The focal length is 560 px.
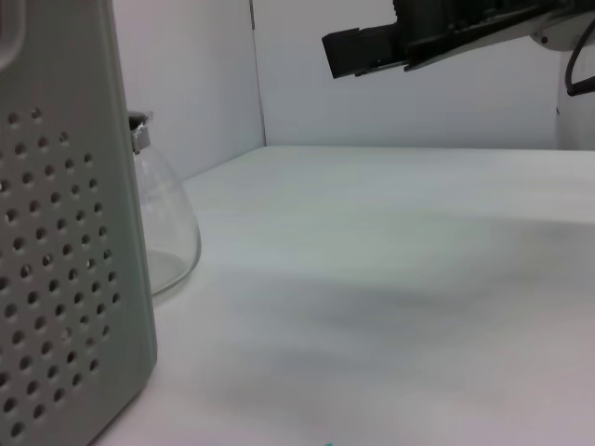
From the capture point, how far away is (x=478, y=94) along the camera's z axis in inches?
27.61

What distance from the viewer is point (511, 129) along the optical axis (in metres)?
0.699

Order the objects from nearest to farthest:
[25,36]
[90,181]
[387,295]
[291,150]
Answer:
[25,36] < [90,181] < [387,295] < [291,150]

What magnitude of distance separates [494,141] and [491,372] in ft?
1.630

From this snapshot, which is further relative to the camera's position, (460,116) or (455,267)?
(460,116)

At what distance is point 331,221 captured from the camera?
499 millimetres

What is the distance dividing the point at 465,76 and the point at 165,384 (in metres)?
0.564

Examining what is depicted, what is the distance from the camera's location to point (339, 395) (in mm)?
267

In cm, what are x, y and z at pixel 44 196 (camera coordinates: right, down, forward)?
(-8.8, -1.1, 20.4)

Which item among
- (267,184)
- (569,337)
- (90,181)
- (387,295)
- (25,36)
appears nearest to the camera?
(25,36)

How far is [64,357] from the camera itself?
8.61 inches

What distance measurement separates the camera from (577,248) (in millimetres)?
399

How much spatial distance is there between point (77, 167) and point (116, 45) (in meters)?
0.060

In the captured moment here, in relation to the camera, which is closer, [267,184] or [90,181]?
[90,181]

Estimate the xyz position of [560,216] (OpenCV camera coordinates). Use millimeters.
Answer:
(217, -8, 461)

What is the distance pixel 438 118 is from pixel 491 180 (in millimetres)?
185

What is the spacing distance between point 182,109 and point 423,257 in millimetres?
379

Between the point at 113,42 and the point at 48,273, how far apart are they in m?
0.099

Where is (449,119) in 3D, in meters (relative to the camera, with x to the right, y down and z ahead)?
(0.201, -0.137, 0.725)

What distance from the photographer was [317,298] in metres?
0.360

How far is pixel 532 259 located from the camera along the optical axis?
1.276 feet

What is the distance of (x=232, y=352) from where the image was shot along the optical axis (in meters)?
0.309

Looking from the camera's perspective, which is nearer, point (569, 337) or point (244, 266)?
point (569, 337)
